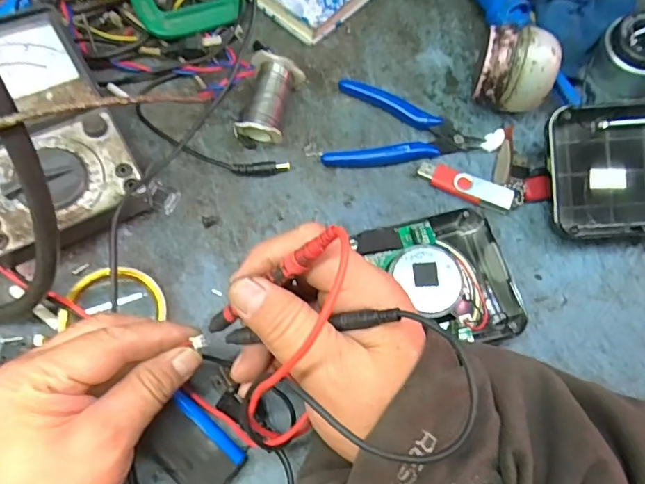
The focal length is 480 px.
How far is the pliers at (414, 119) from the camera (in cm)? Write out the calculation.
Edge pixels: (320, 160), (484, 140)
True span across the view ~ 13.4 cm
Span in pixels = sqrt((484 - 320)**2 + (160 - 140)**2) = 165 px
Distance from the camera = focal length * true span / span in pixels = 480 * 13.4 / 165 = 39.0 cm
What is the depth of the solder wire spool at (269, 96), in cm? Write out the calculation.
Edge pixels: (282, 56), (258, 142)
True span across the view ~ 7.1 cm
Span in pixels = sqrt((282 - 258)**2 + (142 - 56)**2) = 89 px
Distance from the camera = focal length * true span / span in pixels = 480 * 7.1 / 89 = 38.3 cm
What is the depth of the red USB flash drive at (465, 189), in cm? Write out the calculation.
Edge pixels: (417, 168), (513, 203)
True span across the view ~ 7.9 cm
Span in pixels = sqrt((513 - 417)**2 + (203 - 168)**2) = 102 px
Distance from the camera = focal length * true span / span in pixels = 480 * 7.9 / 102 = 37.2 cm
